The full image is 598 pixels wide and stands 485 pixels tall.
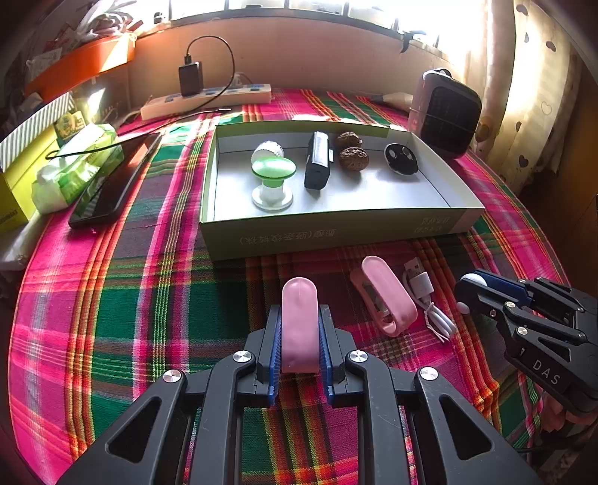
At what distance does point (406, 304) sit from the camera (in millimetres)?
116

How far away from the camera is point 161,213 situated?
0.552 ft

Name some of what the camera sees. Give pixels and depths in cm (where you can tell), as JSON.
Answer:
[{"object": "green-topped gadget", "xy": [273, 179], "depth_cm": 15.5}, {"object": "white usb cable", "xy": [426, 295]}, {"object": "pink cap", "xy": [299, 325], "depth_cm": 10.3}, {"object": "cardboard box", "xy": [336, 231], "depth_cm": 14.4}]

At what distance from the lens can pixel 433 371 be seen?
0.208 ft

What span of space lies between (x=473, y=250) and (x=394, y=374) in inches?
7.09

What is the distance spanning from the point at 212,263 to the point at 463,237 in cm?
22.7

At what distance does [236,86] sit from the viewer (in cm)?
34.0

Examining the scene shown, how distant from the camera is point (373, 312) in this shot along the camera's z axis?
13.0 cm

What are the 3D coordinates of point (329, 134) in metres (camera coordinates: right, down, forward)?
(0.035, -0.133, 0.232)

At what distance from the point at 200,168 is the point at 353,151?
6.02 inches

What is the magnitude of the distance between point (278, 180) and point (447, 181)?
18.8 cm

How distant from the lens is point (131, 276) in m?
0.131

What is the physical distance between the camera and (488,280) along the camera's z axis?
0.131 m

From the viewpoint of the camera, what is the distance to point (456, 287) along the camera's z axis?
138 mm

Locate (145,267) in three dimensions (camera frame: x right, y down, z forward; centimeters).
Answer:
(-10.8, 1.0, 13.7)

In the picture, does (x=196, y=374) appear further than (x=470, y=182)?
No

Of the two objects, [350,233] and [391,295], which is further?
[350,233]

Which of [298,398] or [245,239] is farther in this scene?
[245,239]
